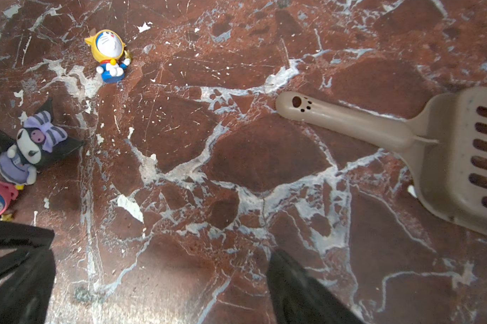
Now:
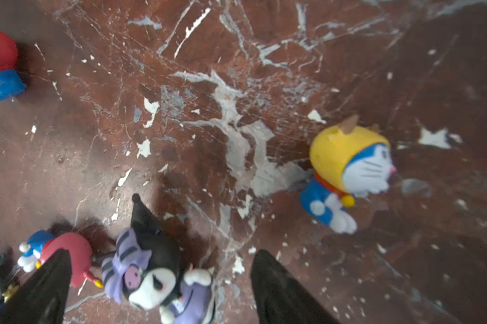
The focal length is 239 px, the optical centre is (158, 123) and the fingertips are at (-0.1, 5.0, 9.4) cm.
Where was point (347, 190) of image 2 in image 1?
[103, 54]
